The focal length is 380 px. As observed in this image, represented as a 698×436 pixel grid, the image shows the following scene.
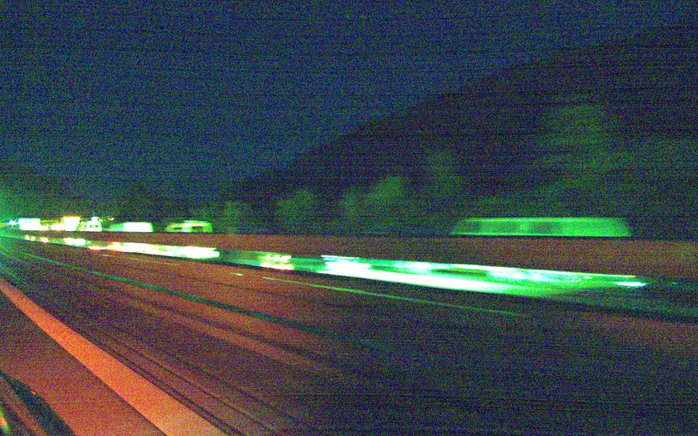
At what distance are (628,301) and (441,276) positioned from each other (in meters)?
0.87

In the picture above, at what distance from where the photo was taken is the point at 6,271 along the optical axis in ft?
43.6

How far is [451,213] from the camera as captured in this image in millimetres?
27752

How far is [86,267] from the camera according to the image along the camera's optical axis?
39.3ft

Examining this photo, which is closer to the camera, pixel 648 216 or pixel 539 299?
pixel 539 299

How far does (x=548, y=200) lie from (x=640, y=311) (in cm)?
2605

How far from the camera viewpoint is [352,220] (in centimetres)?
3465

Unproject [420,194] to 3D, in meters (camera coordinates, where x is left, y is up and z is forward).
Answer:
(-5.85, 1.87, 31.39)

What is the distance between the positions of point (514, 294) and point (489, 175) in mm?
83994

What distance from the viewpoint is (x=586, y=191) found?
75.8ft

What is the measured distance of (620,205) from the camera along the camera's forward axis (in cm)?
2203

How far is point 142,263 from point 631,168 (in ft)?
98.0

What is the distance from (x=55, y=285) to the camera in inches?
377

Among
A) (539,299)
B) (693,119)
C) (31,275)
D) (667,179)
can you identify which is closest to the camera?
(539,299)

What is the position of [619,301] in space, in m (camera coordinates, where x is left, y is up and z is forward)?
(-1.19, -0.36, 1.69)

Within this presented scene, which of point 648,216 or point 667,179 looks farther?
point 648,216

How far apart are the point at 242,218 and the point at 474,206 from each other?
34.5 m

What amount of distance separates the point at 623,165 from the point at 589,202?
4.23m

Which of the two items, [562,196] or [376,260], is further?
[562,196]

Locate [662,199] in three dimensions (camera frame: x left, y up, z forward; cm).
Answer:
(-1870, 109, 2300)

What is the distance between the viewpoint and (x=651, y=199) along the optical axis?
23.7 meters

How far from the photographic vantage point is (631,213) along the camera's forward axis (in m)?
23.7

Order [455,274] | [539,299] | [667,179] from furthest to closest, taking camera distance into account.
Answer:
[667,179] > [455,274] > [539,299]
